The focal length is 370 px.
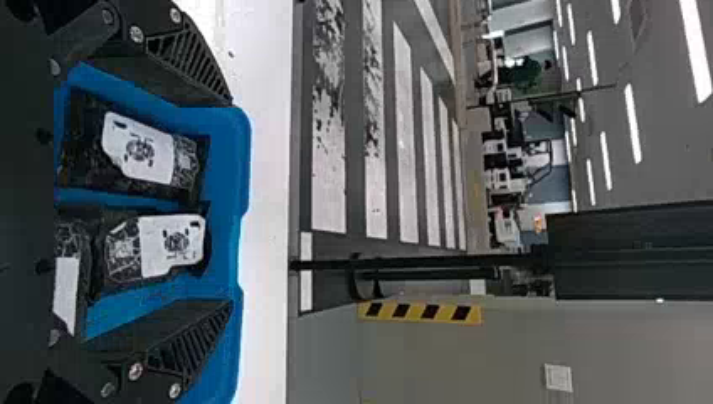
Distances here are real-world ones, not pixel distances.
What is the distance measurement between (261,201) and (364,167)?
2198 mm

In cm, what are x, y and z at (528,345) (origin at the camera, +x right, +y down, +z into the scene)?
(90.3, 78.9, 196.7)

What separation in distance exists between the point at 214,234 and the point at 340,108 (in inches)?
85.26

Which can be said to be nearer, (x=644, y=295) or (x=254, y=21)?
(x=254, y=21)

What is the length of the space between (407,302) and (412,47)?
311.3cm

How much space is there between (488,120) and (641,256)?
5.998 metres

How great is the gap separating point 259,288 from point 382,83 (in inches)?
116.70

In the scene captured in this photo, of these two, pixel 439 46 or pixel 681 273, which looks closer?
pixel 681 273

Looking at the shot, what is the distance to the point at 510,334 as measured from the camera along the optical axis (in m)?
2.017

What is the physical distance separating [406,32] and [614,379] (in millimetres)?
3627

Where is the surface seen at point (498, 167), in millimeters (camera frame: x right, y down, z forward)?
(3372, -814, 9018)

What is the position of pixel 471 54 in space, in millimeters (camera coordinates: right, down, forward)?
(2271, -3025, 7548)

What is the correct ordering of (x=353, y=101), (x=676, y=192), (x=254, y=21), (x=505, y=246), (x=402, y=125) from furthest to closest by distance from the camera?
1. (x=505, y=246)
2. (x=676, y=192)
3. (x=402, y=125)
4. (x=353, y=101)
5. (x=254, y=21)

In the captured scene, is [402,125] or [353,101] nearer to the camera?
[353,101]

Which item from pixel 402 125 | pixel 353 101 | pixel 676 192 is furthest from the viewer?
pixel 676 192

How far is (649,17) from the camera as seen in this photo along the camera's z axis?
4.625 metres

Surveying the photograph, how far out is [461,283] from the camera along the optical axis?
18.151 feet

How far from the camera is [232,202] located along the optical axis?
0.403 m

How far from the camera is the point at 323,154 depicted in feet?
7.247

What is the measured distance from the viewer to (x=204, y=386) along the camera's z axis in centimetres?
36.2

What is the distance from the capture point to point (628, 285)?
1310mm

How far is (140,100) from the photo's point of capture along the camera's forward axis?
0.356m

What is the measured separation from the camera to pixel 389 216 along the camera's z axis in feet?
10.142
